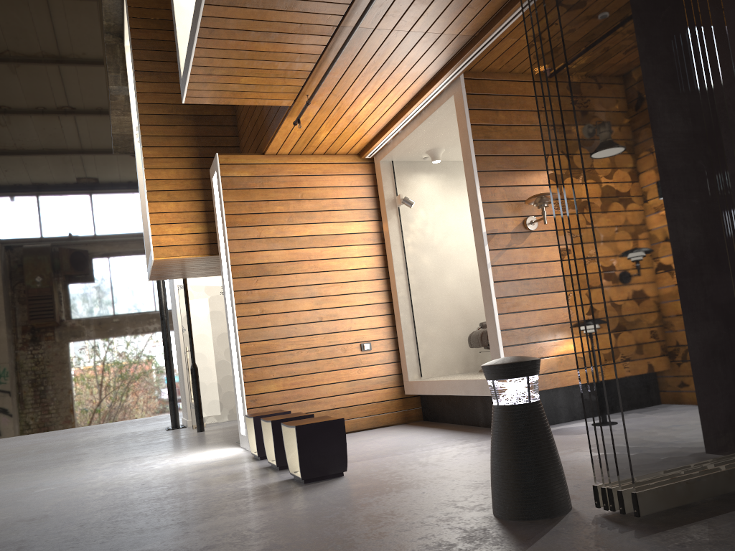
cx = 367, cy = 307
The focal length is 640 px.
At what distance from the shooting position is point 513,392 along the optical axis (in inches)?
111

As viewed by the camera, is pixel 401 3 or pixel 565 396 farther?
pixel 565 396

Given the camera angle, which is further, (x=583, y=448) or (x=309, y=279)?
(x=309, y=279)

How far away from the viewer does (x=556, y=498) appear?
8.94 ft

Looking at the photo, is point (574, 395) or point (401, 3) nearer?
point (401, 3)

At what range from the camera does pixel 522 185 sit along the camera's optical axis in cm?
545

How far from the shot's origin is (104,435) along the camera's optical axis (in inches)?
445

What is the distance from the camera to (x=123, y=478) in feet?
18.4

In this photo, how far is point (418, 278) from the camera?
7.07 meters

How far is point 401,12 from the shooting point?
14.2 ft

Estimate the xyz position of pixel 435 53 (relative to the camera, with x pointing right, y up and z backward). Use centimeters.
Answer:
(53, 199, -498)

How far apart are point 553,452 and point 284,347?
4.19 m

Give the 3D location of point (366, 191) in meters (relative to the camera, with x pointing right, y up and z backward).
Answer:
(-0.01, 1.31, -7.17)

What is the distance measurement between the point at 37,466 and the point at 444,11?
6.69 metres

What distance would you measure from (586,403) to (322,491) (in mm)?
1822

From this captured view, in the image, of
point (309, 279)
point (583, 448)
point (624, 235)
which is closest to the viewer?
point (624, 235)

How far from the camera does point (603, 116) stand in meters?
2.65

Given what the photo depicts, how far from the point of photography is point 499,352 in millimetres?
5170

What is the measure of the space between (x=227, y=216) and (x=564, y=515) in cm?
485

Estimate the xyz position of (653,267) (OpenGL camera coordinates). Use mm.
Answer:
(1190, 164, -2646)

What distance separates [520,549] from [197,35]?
3.75 meters

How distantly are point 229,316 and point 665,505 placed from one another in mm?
5094

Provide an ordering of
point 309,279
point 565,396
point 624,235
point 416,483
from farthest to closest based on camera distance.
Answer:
1. point 309,279
2. point 565,396
3. point 416,483
4. point 624,235
